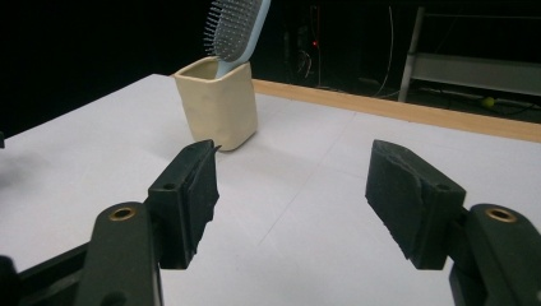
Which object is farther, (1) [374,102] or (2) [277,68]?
(2) [277,68]

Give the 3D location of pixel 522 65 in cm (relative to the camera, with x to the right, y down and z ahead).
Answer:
(118.6, -41.0, 129.6)

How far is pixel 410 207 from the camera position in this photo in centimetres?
7.8

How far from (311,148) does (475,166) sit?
0.19 m

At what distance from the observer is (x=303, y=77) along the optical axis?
2.04 m

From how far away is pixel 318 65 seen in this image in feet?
6.73

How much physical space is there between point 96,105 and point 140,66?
876mm

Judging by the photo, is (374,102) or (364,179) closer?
(364,179)

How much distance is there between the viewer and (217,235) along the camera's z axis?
27.6 centimetres

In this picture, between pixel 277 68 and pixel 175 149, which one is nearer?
pixel 175 149

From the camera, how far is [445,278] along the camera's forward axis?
0.723 feet

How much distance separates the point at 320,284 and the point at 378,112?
337mm

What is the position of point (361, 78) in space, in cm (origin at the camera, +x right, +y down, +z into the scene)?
(60.6, -49.3, 182.9)

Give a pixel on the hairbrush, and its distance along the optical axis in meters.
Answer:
(235, 29), 0.348 meters

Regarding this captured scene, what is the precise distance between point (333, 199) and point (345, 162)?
0.07 m

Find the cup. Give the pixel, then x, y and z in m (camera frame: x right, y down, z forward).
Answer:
(217, 110), at (-0.065, -0.053, 0.343)

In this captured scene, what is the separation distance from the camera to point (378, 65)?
1678 millimetres

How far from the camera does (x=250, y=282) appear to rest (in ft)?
0.77

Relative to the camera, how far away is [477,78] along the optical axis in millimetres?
1417
